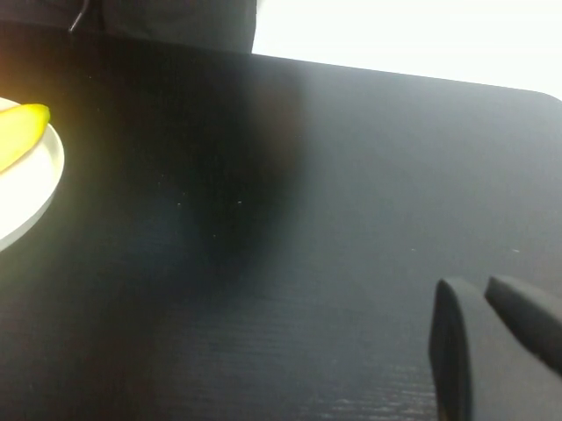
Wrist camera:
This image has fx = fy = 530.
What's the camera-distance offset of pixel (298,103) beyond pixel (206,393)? 247 millimeters
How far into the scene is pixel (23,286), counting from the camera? 309 millimeters
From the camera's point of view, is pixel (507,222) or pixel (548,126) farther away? pixel (548,126)
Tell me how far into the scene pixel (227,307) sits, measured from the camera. 318 millimeters
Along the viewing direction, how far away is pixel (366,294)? 341 millimeters
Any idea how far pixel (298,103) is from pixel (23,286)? 309 millimeters
